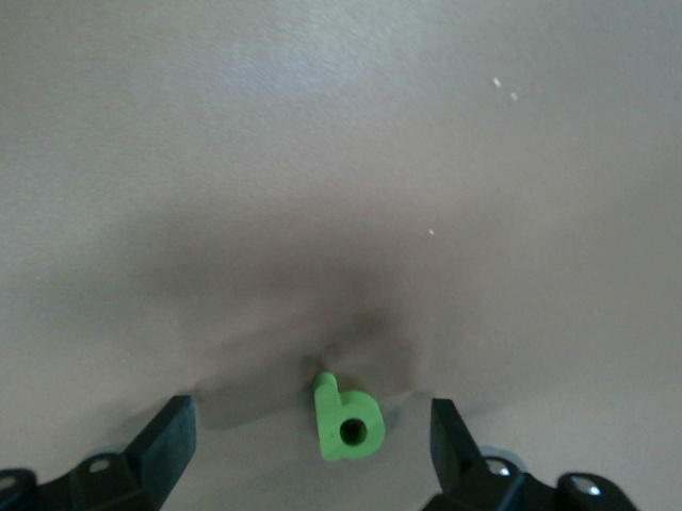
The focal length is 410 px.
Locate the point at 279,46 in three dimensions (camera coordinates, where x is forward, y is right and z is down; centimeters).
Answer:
(12.5, -1.9, -6.4)

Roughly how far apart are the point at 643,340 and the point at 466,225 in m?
0.09

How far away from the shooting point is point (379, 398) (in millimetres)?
156

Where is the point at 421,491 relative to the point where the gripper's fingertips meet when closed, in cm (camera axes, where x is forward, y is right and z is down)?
(0.4, 4.3, 3.6)

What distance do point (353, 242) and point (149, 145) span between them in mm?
72

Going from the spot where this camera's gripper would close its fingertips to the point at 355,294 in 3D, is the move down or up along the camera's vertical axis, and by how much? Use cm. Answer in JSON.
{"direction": "up", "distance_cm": 4.7}

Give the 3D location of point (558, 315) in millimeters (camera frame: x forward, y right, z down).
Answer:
(152, 80, 22)

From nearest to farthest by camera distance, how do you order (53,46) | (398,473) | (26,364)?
(53,46) → (26,364) → (398,473)

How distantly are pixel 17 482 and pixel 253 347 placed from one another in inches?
2.79

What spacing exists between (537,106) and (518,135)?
0.01 m

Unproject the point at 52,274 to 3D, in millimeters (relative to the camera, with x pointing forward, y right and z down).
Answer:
(137, -98, 6)

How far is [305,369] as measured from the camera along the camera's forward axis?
151 millimetres

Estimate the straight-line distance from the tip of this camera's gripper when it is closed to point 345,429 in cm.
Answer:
1.6

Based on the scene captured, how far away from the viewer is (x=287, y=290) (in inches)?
5.65

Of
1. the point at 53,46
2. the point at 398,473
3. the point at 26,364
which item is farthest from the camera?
the point at 398,473

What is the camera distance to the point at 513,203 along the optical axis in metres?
0.14

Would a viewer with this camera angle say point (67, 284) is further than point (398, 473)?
No

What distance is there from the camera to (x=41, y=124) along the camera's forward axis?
126 mm

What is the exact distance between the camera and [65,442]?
0.500ft

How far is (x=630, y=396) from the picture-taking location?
162mm

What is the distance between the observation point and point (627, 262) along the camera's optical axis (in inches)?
5.86

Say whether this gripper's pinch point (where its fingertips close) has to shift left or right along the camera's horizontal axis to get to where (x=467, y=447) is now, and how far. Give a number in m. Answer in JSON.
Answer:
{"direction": "right", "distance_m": 0.046}

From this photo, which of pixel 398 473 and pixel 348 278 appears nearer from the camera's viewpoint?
pixel 348 278

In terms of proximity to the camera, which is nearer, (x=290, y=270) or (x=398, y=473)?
(x=290, y=270)

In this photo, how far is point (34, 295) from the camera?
0.14 metres

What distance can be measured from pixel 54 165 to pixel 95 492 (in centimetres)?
9.6

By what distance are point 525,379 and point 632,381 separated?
44mm
